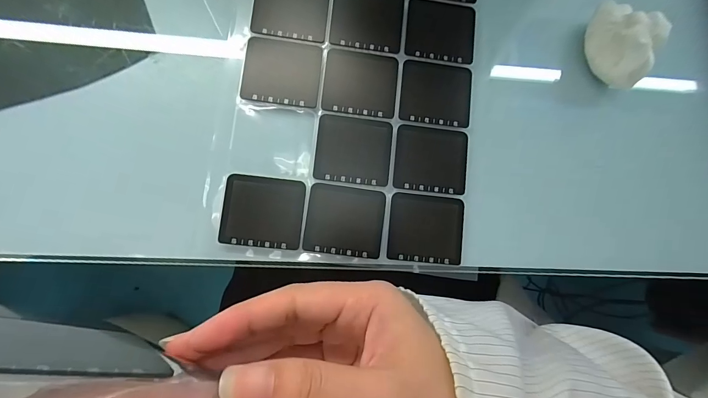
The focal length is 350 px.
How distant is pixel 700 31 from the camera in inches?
12.94

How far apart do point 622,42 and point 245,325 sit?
317 millimetres

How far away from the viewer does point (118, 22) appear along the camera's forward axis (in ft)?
0.87

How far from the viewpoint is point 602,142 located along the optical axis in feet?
1.48

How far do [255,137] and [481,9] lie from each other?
1.528 ft

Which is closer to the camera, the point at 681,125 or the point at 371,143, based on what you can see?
the point at 371,143

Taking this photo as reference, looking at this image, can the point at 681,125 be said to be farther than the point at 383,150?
Yes

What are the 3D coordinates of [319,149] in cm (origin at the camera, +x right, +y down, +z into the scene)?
(-2.5, -3.7, 26.3)

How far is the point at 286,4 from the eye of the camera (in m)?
0.28

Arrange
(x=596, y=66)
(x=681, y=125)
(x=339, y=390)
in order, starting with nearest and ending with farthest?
(x=339, y=390), (x=596, y=66), (x=681, y=125)

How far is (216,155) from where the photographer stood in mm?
260

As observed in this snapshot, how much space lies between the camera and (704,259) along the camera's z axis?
32.9cm

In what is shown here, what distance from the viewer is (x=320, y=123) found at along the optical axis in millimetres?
265

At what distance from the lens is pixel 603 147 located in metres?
0.45

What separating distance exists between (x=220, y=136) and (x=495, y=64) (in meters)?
0.48

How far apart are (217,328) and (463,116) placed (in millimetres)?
220

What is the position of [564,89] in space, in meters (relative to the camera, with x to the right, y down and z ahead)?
(0.296, -0.154, 0.486)

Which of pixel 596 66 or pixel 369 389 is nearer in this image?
pixel 369 389

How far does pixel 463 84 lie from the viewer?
0.28 m

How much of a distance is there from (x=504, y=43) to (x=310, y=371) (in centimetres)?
56.9

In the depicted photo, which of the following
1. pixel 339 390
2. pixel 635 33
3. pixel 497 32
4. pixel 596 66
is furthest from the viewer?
pixel 497 32

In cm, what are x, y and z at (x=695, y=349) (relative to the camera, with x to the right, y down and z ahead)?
(58.6, 25.9, 58.5)

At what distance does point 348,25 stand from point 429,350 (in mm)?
239
